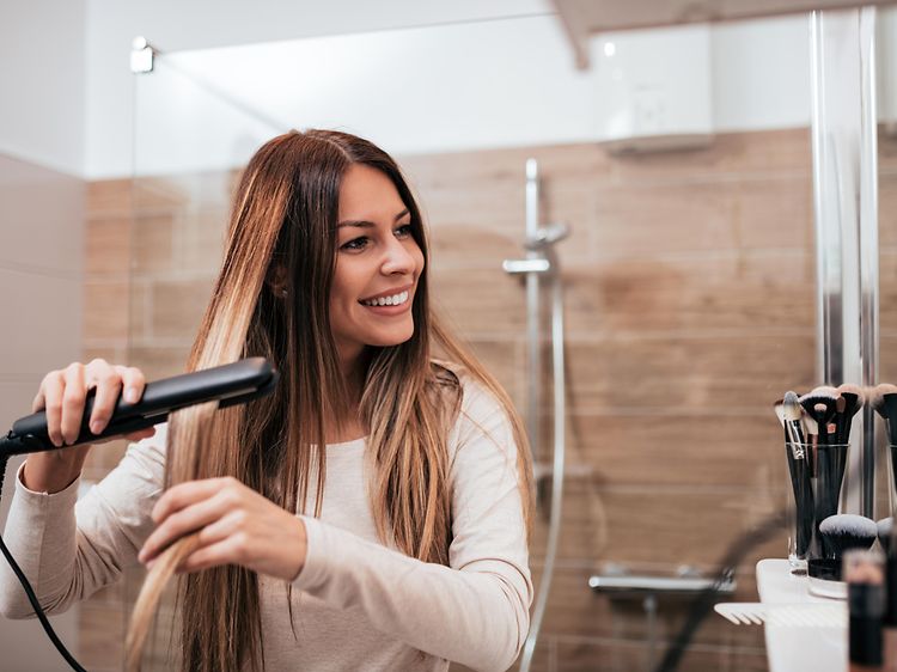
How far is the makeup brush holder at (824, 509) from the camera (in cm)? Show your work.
Edges: (828, 444), (826, 597)
Actual span across the line of sight ≈ 13.7 cm
Apparent span = √((828 − 826)² + (597 − 444)²) = 153 px
Focal length ≈ 900 px
Depth = focal length × actual span ÷ apparent span = 900 × 13.7 ÷ 153 = 80.6 cm
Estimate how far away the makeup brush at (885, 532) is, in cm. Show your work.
Edges: (884, 517), (887, 552)
Actual span across the line of sight ≈ 2.7 cm
Apparent span = √((887 − 884)² + (552 − 517)²) = 35 px
Depth = focal length × actual span ÷ apparent span = 900 × 2.7 ÷ 35 = 69.4 cm
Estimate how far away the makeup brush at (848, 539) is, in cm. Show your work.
Edges: (819, 533), (877, 533)
Actual span across the line of sight ≈ 4.7 cm
Apparent span = 877 − 819 = 58 px
Depth = focal length × actual span ÷ apparent span = 900 × 4.7 ÷ 58 = 72.9 cm
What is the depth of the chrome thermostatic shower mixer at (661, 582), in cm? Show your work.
Edges: (587, 582), (736, 582)
Actual span across the line of sight ≈ 23.4 cm
Apparent span = 736 − 587 = 149 px
Depth = focal length × actual span ÷ apparent span = 900 × 23.4 ÷ 149 = 141.3 cm
